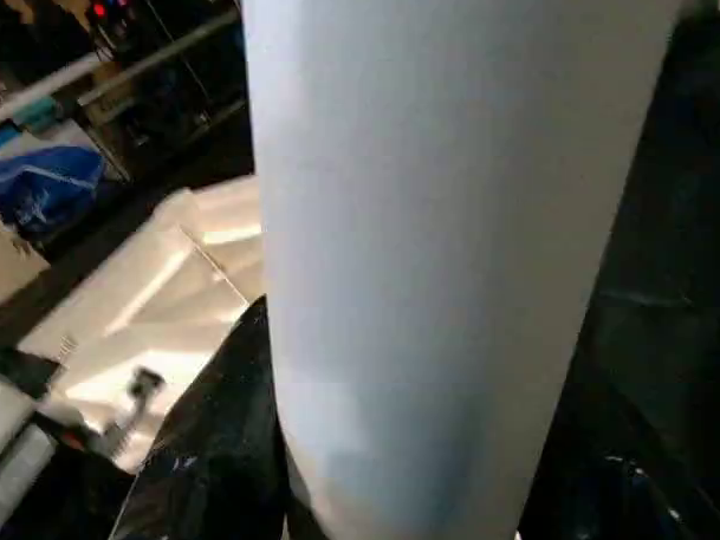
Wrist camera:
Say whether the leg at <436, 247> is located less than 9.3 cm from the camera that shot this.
yes

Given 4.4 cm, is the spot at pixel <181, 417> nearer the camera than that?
no

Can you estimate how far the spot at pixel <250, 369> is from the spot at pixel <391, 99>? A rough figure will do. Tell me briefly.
Straight line: 5 cm.

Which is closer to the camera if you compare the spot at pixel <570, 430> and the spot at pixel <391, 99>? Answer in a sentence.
The spot at pixel <391, 99> is closer to the camera.

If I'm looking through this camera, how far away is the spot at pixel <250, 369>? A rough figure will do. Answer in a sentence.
I'd estimate 7 cm.

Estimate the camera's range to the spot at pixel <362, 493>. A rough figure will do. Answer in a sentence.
It's 6 cm away.

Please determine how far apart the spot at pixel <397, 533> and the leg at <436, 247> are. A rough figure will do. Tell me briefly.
roughly 4 cm

